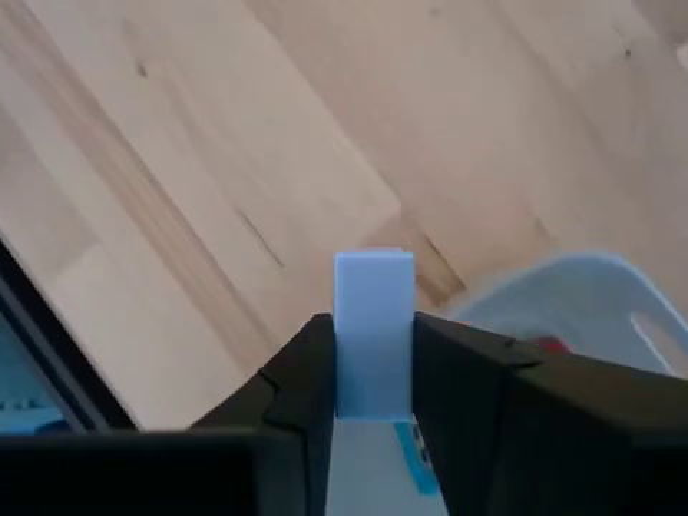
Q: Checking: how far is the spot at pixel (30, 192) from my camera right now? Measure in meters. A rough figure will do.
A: around 0.25 meters
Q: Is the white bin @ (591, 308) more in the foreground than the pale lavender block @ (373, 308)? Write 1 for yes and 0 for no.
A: 0
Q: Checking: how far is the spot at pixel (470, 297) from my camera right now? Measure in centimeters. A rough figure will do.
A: around 23 centimeters
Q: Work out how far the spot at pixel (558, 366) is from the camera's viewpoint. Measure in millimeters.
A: around 64 millimeters
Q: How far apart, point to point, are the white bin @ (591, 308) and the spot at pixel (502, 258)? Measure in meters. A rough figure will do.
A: around 0.05 meters
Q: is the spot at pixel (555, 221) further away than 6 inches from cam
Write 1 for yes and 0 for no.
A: 1
